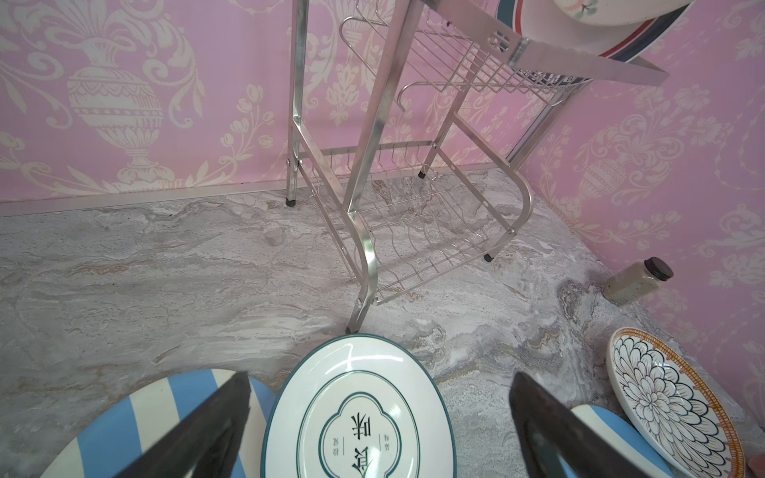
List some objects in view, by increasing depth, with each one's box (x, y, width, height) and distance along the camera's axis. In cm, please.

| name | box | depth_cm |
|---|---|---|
| blue and white striped plate | [41, 369, 234, 109] | 23.3 |
| white plate with green rim | [261, 334, 195, 144] | 30.6 |
| blue and white striped plate | [563, 405, 112, 73] | 38.1 |
| floral patterned plate | [606, 327, 139, 151] | 44.7 |

